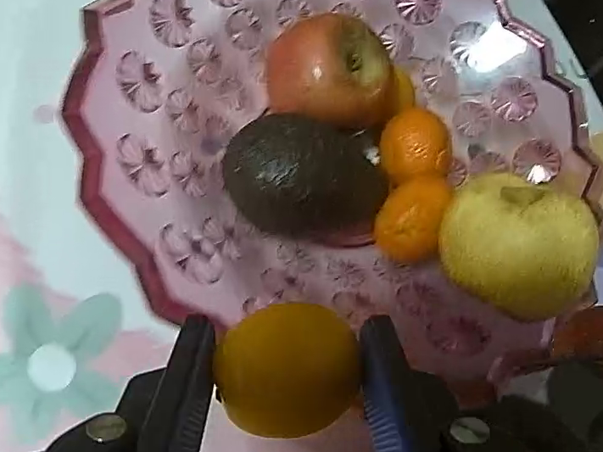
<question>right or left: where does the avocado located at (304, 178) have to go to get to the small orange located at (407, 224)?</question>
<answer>right</answer>
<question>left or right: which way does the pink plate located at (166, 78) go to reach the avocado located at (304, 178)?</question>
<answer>right</answer>
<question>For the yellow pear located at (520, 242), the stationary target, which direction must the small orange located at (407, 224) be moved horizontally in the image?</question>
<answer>right</answer>
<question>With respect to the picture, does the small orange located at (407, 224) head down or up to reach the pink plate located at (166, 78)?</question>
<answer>up</answer>
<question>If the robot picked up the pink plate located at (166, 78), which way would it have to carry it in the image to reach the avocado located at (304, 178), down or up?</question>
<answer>down</answer>
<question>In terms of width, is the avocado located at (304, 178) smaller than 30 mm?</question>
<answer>No.</answer>
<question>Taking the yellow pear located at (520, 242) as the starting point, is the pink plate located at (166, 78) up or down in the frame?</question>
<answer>up</answer>
